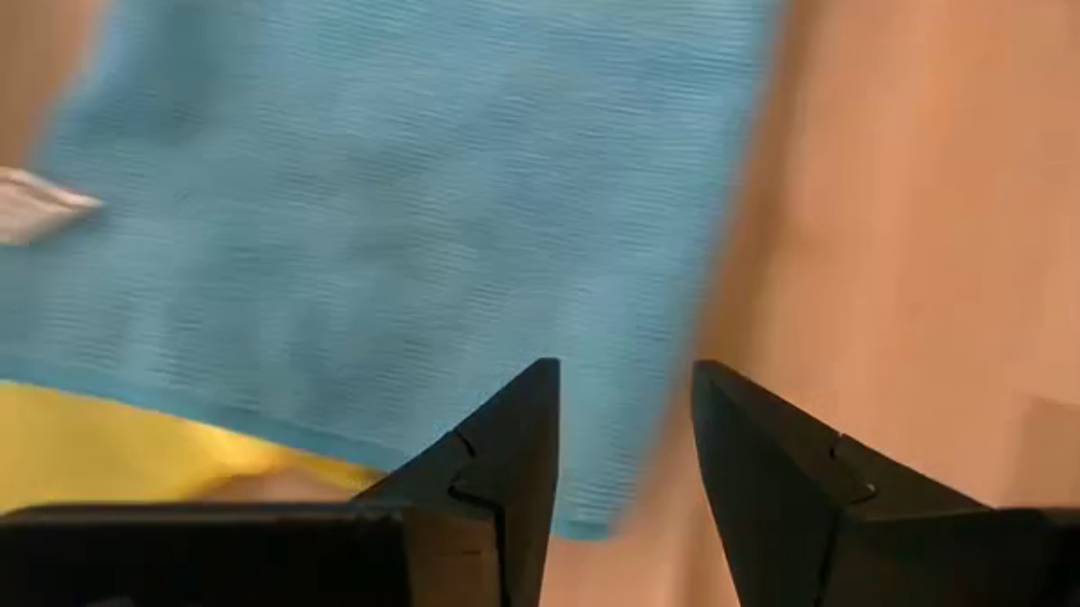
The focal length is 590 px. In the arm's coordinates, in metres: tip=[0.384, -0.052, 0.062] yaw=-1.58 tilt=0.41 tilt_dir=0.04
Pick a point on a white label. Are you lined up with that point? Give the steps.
White label: pixel (42, 206)
Where the gripper would land: (621, 363)
Gap right in the image ≈ -0.183 m
Gap up in the image ≈ 0.050 m
Image right, in the arm's axes = (cos(yaw), sin(yaw)) = (cos(-1.58), sin(-1.58)) = (-0.009, -1.000)
Image up, in the arm's axes = (-sin(yaw), cos(yaw)) = (1.000, -0.009)
Move = gap right × image right + gap up × image up = -0.183 × (-0.009, -1.000) + 0.050 × (1.000, -0.009) = (0.052, 0.183) m
New position = tip + move = (0.384, -0.052) + (0.052, 0.183) = (0.436, 0.131) m
Distance to move = √(0.052² + 0.183²) = 0.190 m
Lined up (within 0.02 m)? 0.190 ≥ 0.02, so no
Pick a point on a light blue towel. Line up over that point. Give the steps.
Light blue towel: pixel (403, 147)
Where the gripper would land: (621, 363)
Gap right in the image ≈ -0.068 m
Gap up in the image ≈ 0.068 m
Image right, in the arm's axes = (cos(yaw), sin(yaw)) = (cos(-1.58), sin(-1.58)) = (-0.009, -1.000)
Image up, in the arm's axes = (-sin(yaw), cos(yaw)) = (1.000, -0.009)
Move = gap right × image right + gap up × image up = -0.068 × (-0.009, -1.000) + 0.068 × (1.000, -0.009) = (0.069, 0.067) m
New position = tip + move = (0.384, -0.052) + (0.069, 0.067) = (0.453, 0.015) m
Distance to move = √(0.069² + 0.067²) = 0.096 m
Lined up before the move (within 0.02 m)? 0.096 ≥ 0.02, so no
